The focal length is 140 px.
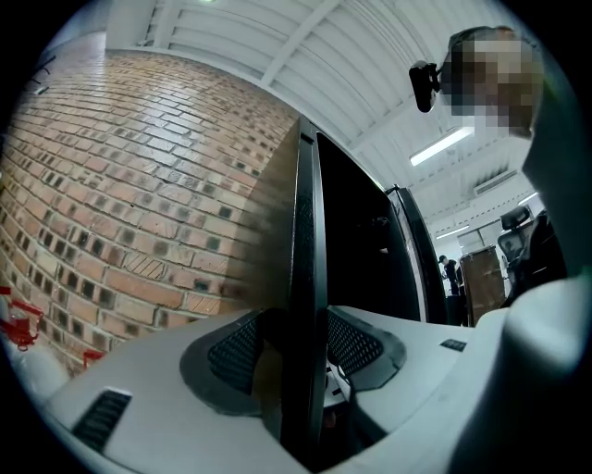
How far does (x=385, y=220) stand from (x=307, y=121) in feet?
1.092

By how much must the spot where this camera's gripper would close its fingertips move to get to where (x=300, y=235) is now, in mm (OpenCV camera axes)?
(-5, -52, 3)

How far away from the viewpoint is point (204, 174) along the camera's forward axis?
43.5cm

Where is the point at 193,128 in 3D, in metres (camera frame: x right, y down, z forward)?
(-0.468, -0.482, 0.454)

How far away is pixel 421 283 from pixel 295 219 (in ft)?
1.206

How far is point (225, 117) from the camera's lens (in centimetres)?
58.4

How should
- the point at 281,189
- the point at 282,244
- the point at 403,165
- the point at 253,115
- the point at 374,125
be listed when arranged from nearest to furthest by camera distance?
the point at 282,244 < the point at 281,189 < the point at 253,115 < the point at 374,125 < the point at 403,165

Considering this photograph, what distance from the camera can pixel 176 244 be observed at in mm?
322

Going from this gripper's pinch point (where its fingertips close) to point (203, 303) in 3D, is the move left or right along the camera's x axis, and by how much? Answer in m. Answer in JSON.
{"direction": "left", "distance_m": 0.263}

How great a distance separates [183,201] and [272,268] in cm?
44.0

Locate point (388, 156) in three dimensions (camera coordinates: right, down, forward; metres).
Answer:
(1.547, -1.308, 1.926)

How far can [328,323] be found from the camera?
0.097 metres

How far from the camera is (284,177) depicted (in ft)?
0.498

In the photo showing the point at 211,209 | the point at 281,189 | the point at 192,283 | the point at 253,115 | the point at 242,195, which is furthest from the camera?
the point at 253,115

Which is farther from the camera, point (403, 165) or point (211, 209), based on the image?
point (403, 165)

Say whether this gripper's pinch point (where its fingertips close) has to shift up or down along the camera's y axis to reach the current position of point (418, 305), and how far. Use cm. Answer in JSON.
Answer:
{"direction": "down", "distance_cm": 11.5}

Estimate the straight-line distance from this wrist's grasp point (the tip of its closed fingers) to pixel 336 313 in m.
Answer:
0.028

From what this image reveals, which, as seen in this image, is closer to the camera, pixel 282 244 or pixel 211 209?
pixel 282 244

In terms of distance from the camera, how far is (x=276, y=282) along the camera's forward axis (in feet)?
0.362

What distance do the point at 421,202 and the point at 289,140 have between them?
396.4cm

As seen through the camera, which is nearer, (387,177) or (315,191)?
(315,191)

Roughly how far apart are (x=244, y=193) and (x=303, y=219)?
18.40 inches

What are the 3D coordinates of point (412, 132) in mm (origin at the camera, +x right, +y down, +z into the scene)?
(1733, -1534, 1463)

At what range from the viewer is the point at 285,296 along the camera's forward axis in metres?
0.098

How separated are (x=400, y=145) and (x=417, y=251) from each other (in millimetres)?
2426

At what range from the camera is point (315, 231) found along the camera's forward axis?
119mm

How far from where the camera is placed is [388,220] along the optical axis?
0.371m
